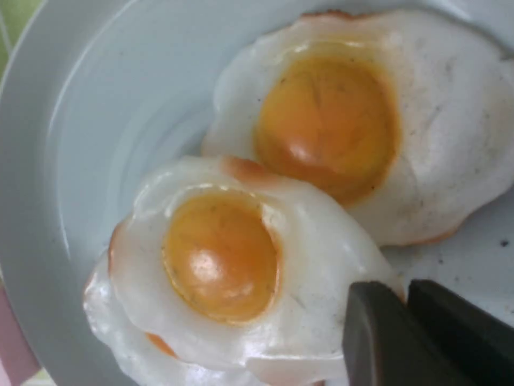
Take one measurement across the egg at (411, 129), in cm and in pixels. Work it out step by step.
Real size ~ 7.6 cm
Edges: (249, 46), (513, 182)
Size in pixels = sqrt((513 - 249)**2 + (182 - 46)**2) = 297 px
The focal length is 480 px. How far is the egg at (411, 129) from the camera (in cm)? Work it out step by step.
Depth = focal length * real size / size in pixels = 480 * 7.6 / 297 = 12.3 cm
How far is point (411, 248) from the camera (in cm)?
13.6
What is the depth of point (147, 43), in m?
0.152
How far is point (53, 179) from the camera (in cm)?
17.8
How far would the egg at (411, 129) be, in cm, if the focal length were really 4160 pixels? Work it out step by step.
Depth = focal length * real size / size in pixels = 4160 * 7.6 / 297 = 106.5 cm
